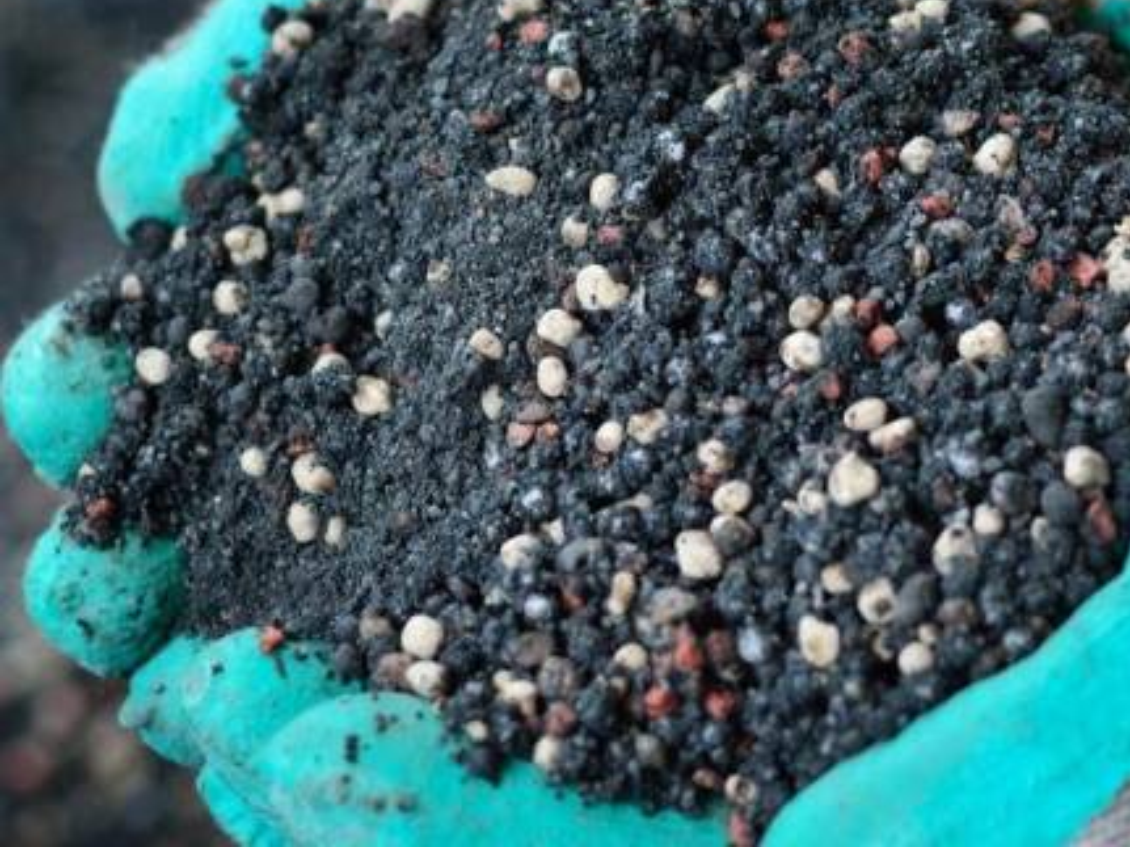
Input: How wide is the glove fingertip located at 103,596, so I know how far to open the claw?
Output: 2.0 centimetres.
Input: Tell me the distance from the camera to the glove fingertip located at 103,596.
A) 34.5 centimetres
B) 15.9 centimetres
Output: A
